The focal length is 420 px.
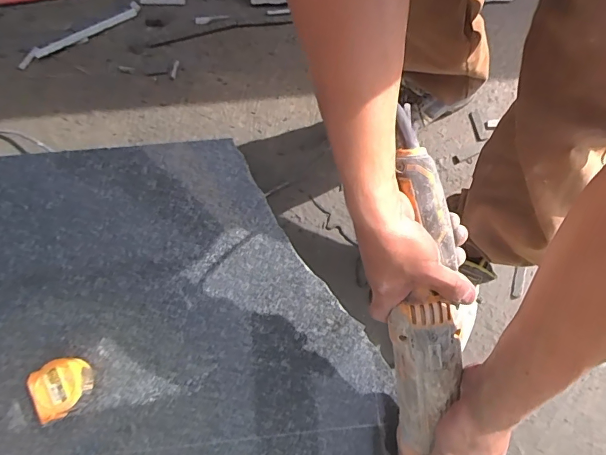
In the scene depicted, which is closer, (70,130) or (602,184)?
(602,184)

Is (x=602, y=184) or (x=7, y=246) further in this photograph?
(x=7, y=246)

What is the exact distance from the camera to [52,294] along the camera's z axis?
1.780 feet

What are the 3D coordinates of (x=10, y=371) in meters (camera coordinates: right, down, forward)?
(-0.337, 0.168, 0.518)

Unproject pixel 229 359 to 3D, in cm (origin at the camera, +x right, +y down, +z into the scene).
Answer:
(-8.6, 15.6, 50.1)

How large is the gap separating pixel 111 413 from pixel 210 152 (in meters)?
0.338

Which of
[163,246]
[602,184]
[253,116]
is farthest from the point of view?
[253,116]

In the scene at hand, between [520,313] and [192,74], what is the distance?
839 mm

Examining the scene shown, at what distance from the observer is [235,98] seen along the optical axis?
91.1 cm

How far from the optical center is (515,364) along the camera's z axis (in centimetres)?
29.1

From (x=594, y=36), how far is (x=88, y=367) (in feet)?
2.023

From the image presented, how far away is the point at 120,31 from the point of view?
0.969 m

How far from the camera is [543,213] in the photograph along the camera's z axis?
47.8cm

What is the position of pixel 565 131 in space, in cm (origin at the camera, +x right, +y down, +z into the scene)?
(26.7, -9.8, 40.2)

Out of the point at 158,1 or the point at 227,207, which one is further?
the point at 158,1

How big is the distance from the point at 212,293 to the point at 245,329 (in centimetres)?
6.1

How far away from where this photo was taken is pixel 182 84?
3.007 feet

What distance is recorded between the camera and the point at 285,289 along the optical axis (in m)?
0.524

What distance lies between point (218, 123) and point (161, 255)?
43.0 centimetres

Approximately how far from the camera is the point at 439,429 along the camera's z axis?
35.9 cm

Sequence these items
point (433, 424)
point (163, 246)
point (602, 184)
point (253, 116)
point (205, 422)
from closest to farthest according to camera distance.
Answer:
point (602, 184) → point (433, 424) → point (205, 422) → point (163, 246) → point (253, 116)

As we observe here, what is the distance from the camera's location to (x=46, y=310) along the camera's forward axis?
1.766 ft
